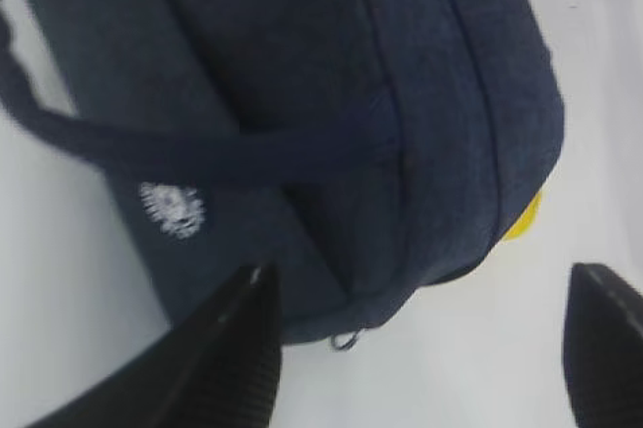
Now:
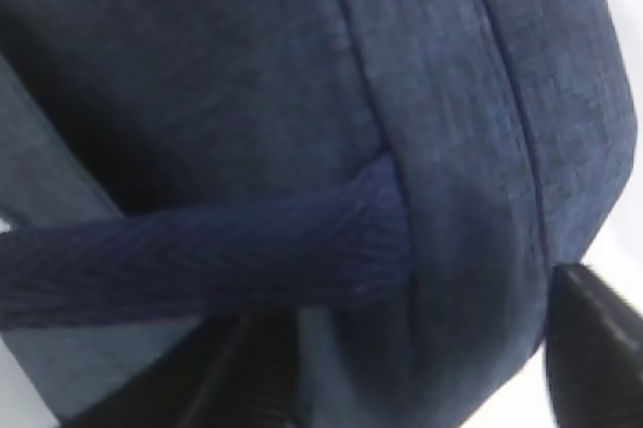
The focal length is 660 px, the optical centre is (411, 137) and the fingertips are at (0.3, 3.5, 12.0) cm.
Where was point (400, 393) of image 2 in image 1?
[393, 213]
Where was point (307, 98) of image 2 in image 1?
[348, 61]
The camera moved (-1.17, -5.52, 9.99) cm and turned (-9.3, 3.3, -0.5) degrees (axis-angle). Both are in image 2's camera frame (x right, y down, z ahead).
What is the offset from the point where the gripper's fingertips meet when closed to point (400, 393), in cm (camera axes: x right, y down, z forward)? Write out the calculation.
Same point in image 1: (393, 213)
Lens distortion: small
Without the rotation = (393, 213) rotated by (9.3, -3.3, 0.5) degrees = (355, 105)
Shift in y = 105 - 393 = -288 px
Pixels from centre = 105 - 137 = -32 px
Depth = (focal length * move down - pixels from centre * move ahead) / shift = (660 * (-5.52) - (-32) * 9.99) / (-288) = (-3643.2 - (-319.68)) / (-288) = -3323.52 / (-288) = 11.5 cm
Right of the camera = (x - centre x) * depth / focal length = (400 - 411) * 11.5 / 660 = -0.2 cm
Down from the camera = (y - centre y) * depth / focal length = (393 - 137) * 11.5 / 660 = 4.5 cm
Offset = (right, down, depth) - fingertips = (-0.2, 4.5, 11.5) - (0.3, 3.5, 12.0) = (-0.5, 1.0, -0.5) cm
Between the fingers? yes
